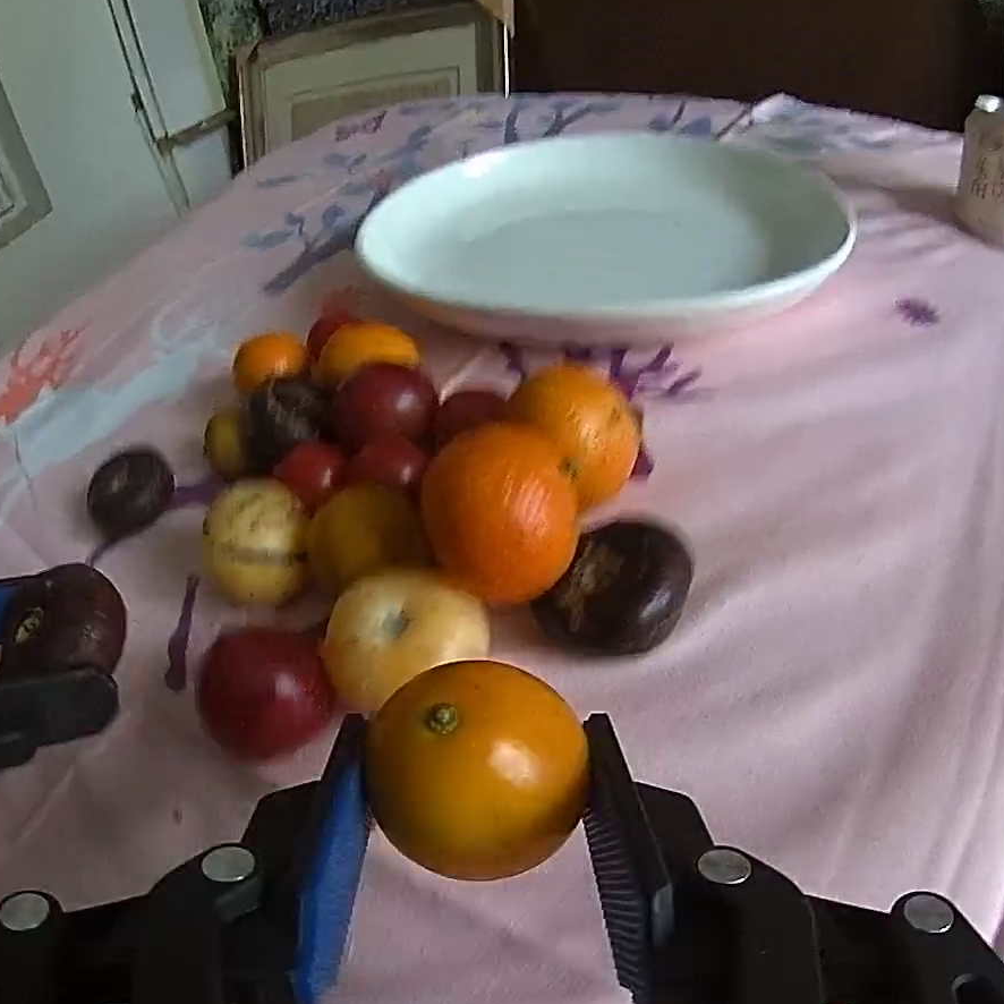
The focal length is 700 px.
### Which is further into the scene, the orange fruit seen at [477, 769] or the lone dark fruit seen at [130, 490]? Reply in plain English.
The lone dark fruit is more distant.

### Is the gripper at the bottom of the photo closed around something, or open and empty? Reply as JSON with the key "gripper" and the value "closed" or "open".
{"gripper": "closed"}

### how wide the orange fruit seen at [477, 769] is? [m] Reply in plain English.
That'd be about 0.034 meters.

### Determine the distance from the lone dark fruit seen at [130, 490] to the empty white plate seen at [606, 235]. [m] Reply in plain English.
About 0.275 meters, straight-line.

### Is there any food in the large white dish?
No, it's empty.

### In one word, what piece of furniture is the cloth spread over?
Table

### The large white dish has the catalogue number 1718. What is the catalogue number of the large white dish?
It's 1718.

